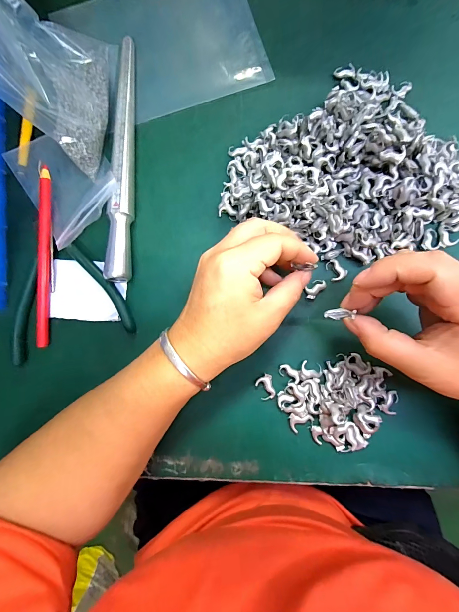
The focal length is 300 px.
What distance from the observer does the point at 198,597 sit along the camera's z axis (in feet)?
0.580

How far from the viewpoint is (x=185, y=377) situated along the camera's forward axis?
0.198 metres

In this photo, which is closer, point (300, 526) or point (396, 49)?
point (300, 526)

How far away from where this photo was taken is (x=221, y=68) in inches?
11.69

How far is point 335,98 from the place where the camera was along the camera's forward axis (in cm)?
26.5

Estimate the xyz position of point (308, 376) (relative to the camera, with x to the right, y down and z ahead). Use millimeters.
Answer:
(67, 60, 252)

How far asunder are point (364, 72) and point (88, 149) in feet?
0.886

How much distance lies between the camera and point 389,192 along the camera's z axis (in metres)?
0.258

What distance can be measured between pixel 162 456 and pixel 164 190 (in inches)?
9.77

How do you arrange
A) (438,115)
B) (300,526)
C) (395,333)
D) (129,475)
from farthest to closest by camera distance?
(438,115) > (300,526) > (129,475) > (395,333)

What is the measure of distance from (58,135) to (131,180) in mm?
71

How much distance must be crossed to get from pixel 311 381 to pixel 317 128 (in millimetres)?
224

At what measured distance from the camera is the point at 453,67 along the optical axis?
11.09 inches

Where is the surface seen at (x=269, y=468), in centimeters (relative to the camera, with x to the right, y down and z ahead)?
(3.4, 13.9, 25.3)

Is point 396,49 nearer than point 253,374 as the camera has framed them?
No

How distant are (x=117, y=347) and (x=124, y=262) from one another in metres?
0.079

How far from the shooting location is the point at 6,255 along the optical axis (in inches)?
11.31

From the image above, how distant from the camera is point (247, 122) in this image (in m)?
0.286

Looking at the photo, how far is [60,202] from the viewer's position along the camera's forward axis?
28.7 centimetres

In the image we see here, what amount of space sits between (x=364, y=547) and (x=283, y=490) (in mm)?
123

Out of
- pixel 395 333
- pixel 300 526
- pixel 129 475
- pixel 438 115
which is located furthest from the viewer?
pixel 438 115

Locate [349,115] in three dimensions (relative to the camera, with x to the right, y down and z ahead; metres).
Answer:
(0.107, -0.169, 0.263)

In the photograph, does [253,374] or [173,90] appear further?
[173,90]
